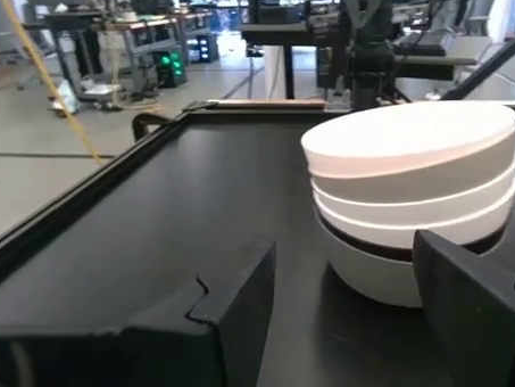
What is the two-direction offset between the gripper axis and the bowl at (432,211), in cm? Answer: 6.3cm to the right and 3.6cm down
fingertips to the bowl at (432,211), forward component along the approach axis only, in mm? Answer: About 111mm
